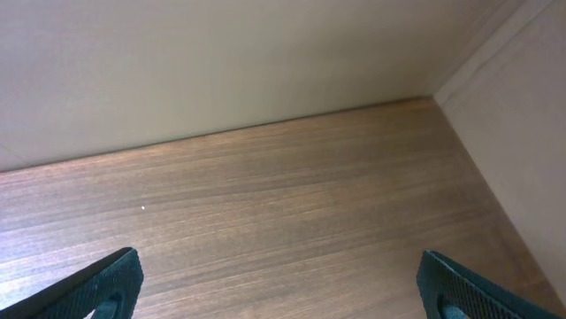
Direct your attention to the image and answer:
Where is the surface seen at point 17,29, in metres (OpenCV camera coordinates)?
(-0.243, -0.119, 0.263)

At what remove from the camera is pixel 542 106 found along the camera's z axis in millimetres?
445

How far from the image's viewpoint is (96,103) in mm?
371

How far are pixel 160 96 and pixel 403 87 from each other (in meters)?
0.45

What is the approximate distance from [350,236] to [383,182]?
123 mm

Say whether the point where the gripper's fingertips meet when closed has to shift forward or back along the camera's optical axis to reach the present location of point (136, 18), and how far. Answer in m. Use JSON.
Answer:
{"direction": "forward", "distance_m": 0.192}

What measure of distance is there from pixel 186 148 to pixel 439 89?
1.773 ft

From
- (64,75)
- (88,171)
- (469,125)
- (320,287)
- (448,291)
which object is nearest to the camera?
(448,291)

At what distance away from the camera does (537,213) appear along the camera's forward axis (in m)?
0.48

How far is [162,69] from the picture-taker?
355 mm

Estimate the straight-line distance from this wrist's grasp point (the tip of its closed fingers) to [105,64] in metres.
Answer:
0.34

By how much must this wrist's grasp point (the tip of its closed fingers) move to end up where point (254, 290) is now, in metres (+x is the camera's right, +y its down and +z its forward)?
(-0.038, 0.155, 0.317)

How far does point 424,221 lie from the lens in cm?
49.6

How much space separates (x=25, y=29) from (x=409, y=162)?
0.57 metres

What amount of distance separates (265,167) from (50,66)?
1.041 feet

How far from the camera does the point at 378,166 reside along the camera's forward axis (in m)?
0.54

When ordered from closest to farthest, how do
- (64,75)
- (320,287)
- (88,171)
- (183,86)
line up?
(64,75), (183,86), (320,287), (88,171)

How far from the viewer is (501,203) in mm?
533

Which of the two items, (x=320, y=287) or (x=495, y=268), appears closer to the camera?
(x=320, y=287)

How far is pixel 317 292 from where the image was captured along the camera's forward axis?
42.1 centimetres

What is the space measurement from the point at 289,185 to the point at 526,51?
1.428 feet

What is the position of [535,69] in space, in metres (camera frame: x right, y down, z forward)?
(0.400, -0.139, 0.446)

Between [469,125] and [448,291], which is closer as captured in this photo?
[448,291]

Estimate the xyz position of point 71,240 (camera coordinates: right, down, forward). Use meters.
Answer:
(-0.300, 0.118, 0.408)

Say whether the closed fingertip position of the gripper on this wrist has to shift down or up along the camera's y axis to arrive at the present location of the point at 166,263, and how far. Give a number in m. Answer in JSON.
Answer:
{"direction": "down", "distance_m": 0.117}

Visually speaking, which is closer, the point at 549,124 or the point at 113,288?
the point at 113,288

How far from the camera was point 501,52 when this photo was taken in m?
0.49
